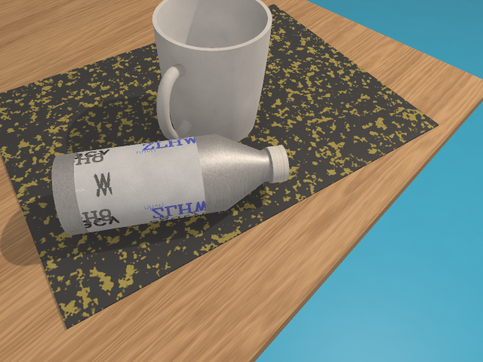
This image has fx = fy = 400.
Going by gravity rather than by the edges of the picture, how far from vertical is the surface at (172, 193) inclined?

32°

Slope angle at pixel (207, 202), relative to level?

82°

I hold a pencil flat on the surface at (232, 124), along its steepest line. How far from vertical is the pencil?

4°

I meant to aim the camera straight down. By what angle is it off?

38°

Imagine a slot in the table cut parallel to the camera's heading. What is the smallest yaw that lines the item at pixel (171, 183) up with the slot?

74°

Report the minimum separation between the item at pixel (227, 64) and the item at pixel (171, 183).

0.9 centimeters

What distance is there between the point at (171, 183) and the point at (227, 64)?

10.0 centimeters

